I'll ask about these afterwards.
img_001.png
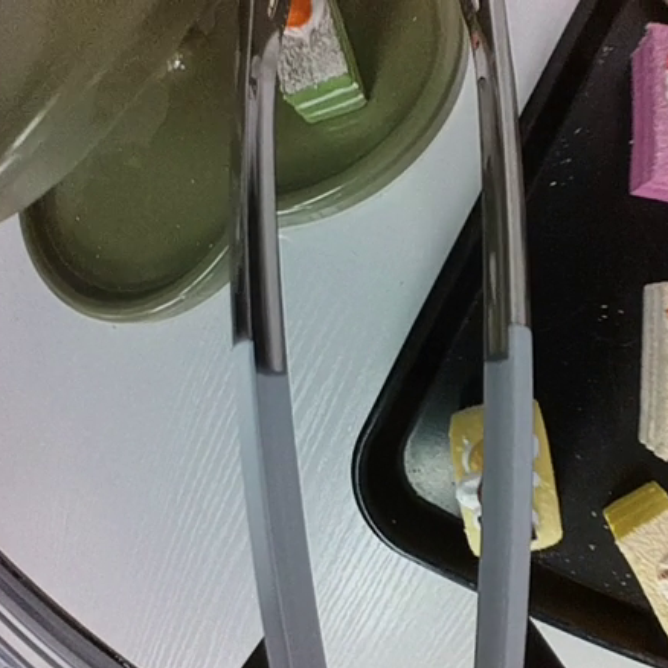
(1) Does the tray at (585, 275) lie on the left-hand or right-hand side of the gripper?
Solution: From what I can see, right.
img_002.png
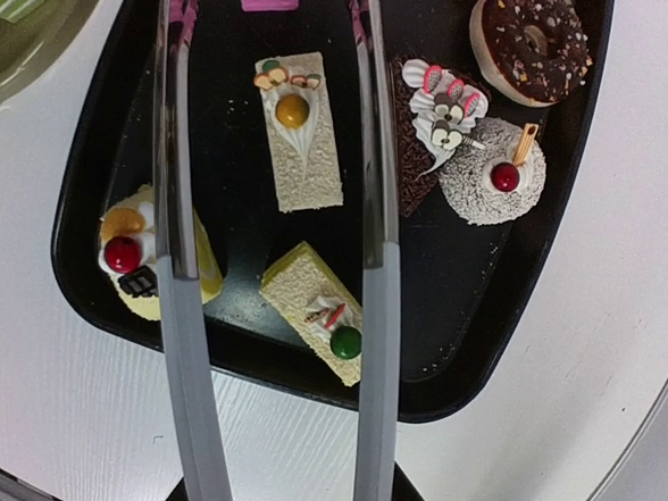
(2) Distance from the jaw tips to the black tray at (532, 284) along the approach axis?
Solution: 3.8 inches in the pointing direction.
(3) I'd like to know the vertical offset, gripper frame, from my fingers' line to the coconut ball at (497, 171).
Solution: Offset is 2.4 inches up.
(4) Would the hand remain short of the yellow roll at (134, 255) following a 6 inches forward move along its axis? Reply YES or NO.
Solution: NO
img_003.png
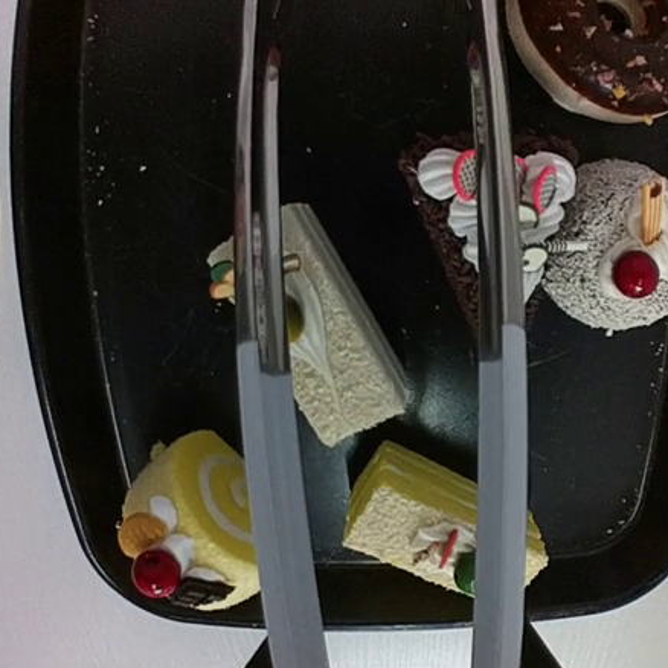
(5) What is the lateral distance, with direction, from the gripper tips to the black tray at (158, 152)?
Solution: 3.2 inches left, approximately.
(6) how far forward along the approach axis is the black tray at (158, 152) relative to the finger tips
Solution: Around 4.3 inches forward.
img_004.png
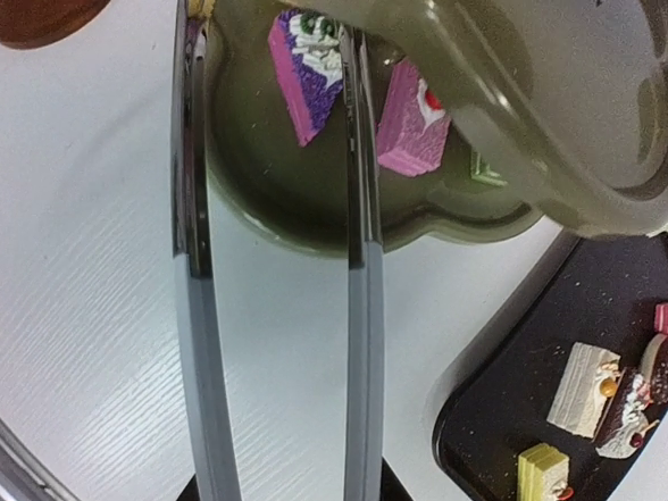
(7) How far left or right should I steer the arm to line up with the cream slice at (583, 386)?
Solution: Should be 8.3 inches right.
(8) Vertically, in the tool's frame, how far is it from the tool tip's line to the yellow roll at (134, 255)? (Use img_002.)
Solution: Just 1.3 inches up.
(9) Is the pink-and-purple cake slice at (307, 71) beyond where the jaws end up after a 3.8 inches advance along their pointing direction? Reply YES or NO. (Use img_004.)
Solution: YES
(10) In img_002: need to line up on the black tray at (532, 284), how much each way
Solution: Slide 4.9 inches right and 0.1 inches up.
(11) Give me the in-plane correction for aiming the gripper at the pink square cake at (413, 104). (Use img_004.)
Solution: About 2.4 inches right and 3.3 inches up.
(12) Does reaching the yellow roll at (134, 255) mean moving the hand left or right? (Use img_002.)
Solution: Hmm, left.
